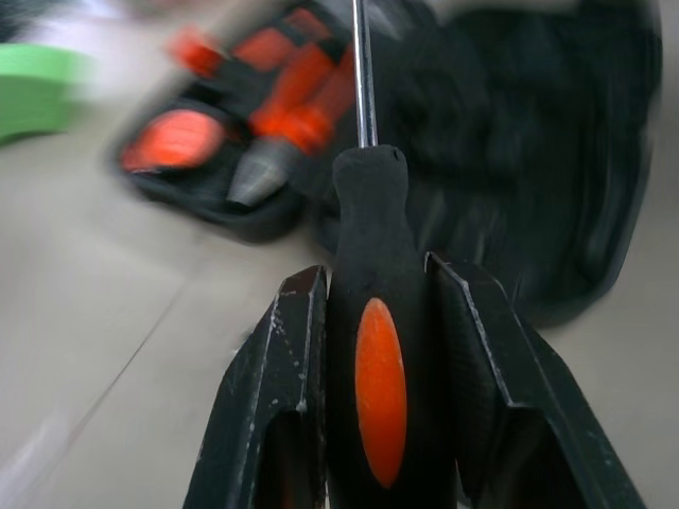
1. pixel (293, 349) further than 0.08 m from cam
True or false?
false
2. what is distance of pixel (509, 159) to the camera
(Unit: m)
Roughly 0.231 m.
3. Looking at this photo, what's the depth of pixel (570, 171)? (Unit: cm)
Estimated at 23.2 cm.
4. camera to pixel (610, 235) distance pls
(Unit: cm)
That's 20.0 cm.
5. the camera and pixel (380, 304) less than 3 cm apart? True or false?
false
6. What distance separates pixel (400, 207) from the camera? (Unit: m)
Maybe 0.094 m.
